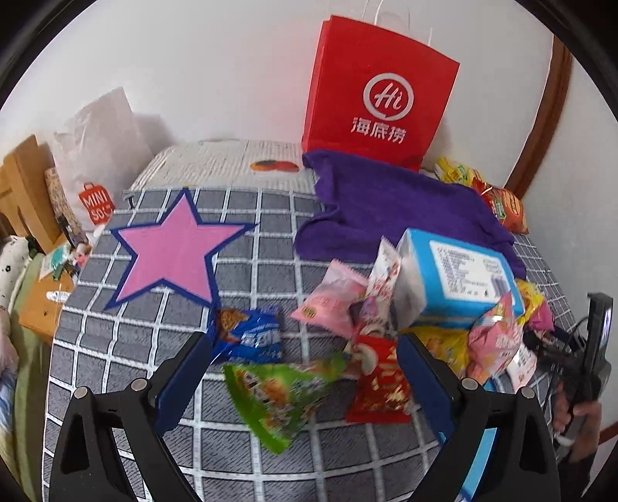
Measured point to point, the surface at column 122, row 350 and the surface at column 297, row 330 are 16cm apart.
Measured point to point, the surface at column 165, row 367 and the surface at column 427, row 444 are 20cm apart.
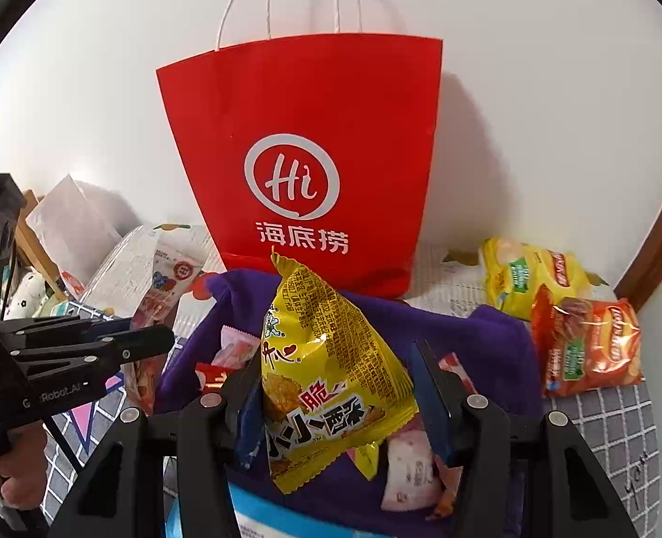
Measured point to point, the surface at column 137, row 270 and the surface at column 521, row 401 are 53cm apart.
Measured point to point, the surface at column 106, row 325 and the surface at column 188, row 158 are 17cm apart.
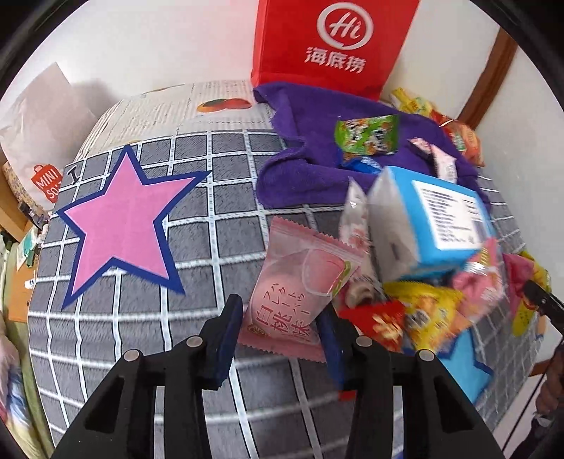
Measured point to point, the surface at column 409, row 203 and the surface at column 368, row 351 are 12cm apart.
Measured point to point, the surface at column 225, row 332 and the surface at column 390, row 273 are 14cm apart.
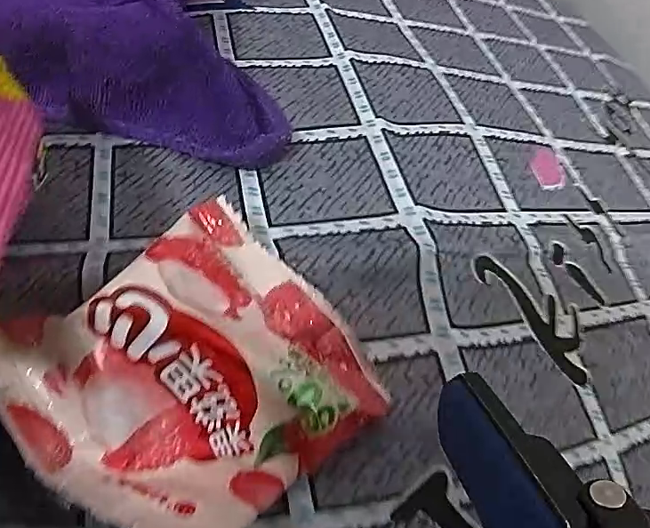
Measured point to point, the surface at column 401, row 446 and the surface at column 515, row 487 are 4cm apart.
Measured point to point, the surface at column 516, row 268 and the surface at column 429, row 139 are 5cm apart.
